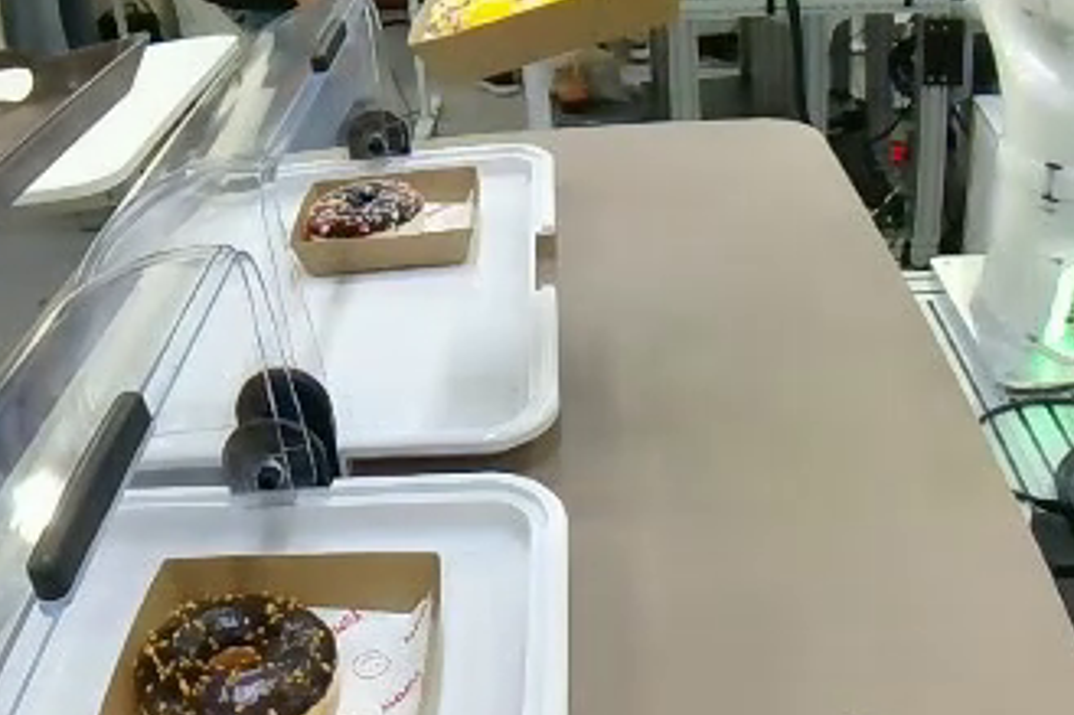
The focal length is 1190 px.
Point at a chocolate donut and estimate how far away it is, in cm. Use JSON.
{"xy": [233, 674], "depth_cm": 51.9}
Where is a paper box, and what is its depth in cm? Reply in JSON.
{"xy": [386, 586], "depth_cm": 57.1}
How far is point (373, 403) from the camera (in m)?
0.73
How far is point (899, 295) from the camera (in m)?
0.78
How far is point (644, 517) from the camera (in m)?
0.62
